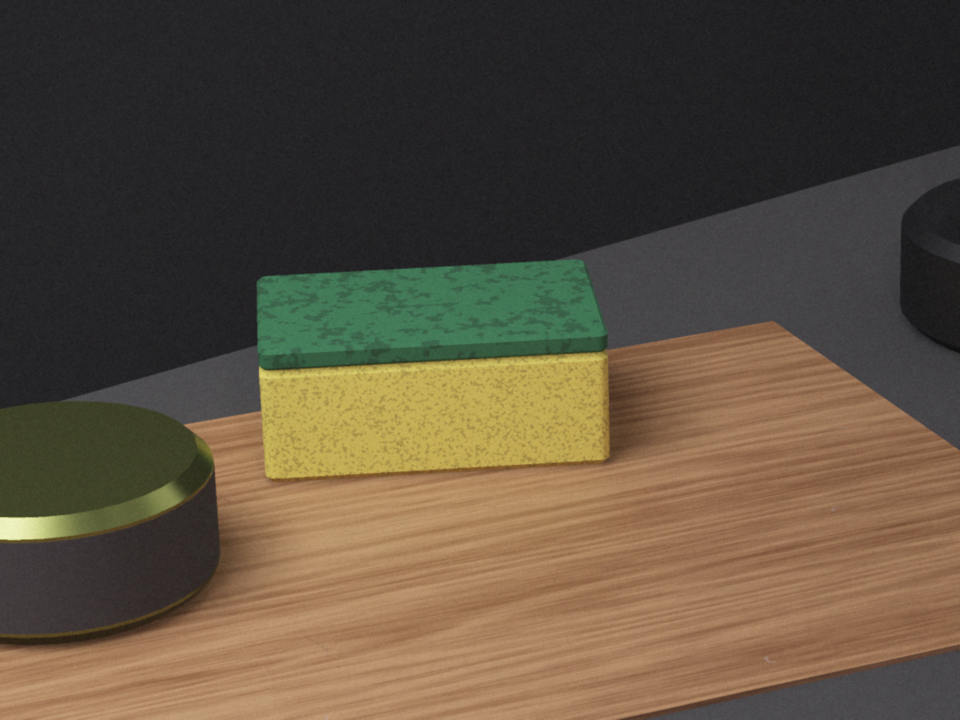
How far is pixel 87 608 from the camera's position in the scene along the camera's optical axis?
765mm

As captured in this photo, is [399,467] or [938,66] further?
[938,66]

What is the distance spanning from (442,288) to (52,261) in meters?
0.423

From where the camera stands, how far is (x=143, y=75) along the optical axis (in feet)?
4.193

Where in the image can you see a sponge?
(432, 370)

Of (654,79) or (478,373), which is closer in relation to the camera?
(478,373)

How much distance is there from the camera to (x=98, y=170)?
1.278 meters

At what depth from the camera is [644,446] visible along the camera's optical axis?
0.878 metres

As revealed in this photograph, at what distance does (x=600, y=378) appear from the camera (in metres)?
0.855

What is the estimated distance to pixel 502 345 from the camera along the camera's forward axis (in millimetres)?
849

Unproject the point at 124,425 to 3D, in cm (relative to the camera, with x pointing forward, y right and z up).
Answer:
(81.2, -9.4, -1.7)

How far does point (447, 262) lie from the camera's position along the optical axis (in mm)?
1405

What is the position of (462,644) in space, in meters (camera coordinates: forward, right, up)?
(0.763, -0.004, -0.071)

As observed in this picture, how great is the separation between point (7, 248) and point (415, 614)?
52.5cm

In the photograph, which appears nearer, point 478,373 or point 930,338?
point 478,373

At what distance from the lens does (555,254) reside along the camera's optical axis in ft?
4.735

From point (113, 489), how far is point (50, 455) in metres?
0.030

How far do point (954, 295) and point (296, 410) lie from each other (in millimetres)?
213
